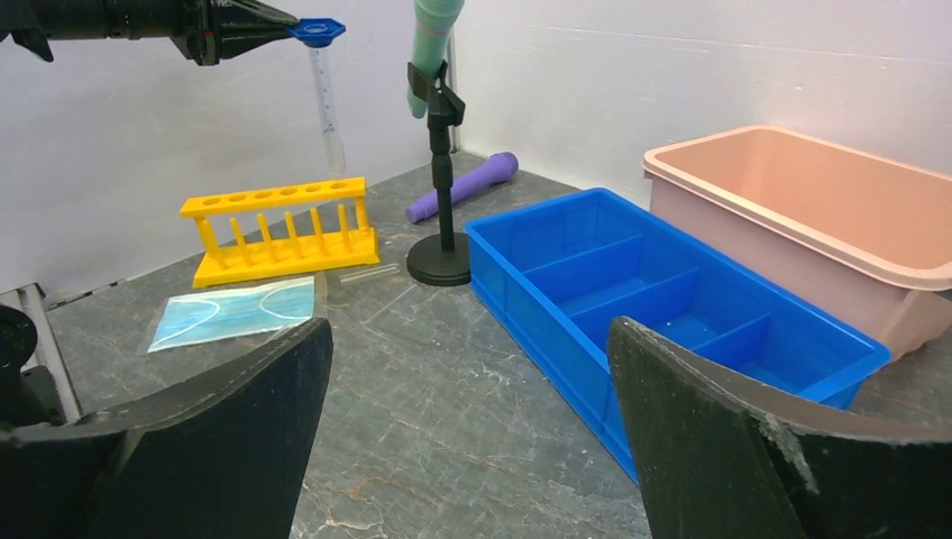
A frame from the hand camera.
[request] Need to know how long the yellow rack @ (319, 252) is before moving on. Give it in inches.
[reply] Estimated 8.3 in.
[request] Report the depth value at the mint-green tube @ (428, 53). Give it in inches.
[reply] Depth: 18.8 in.
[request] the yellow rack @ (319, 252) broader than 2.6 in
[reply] Yes.
